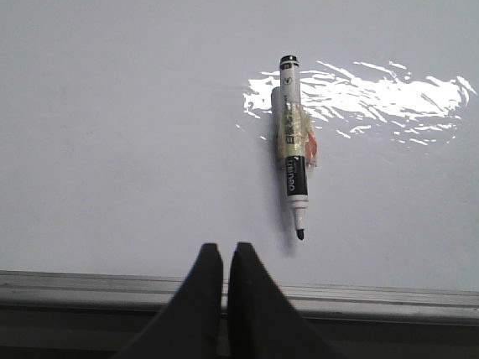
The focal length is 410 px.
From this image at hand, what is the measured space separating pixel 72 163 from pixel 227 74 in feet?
0.45

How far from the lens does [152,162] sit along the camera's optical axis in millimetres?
307

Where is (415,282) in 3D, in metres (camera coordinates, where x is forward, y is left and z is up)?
(0.296, -0.121, -0.070)

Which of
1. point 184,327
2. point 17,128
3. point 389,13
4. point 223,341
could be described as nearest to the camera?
point 184,327

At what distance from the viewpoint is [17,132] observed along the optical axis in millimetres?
306

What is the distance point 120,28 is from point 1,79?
0.10 meters

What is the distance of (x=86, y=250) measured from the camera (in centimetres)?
28.6

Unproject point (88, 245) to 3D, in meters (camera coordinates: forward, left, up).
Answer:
(0.287, 0.104, -0.045)

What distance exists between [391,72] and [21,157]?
0.976ft

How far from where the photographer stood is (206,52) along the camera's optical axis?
1.106 feet

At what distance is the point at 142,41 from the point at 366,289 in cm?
25.6

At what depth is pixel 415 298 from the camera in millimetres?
292

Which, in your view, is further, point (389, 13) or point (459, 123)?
point (389, 13)

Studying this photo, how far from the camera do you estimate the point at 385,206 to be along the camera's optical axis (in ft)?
1.02

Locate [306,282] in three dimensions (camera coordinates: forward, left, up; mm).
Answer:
(291, -46, -70)

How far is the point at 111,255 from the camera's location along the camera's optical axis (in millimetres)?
286

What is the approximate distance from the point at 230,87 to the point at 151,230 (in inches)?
5.06

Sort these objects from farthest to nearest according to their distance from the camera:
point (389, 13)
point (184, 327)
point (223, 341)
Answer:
point (389, 13)
point (223, 341)
point (184, 327)

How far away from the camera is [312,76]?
0.34 m

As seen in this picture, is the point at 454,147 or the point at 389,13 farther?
the point at 389,13

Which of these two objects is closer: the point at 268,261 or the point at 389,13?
the point at 268,261

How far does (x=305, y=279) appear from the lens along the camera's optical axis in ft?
0.95

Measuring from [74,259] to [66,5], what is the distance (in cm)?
21.1
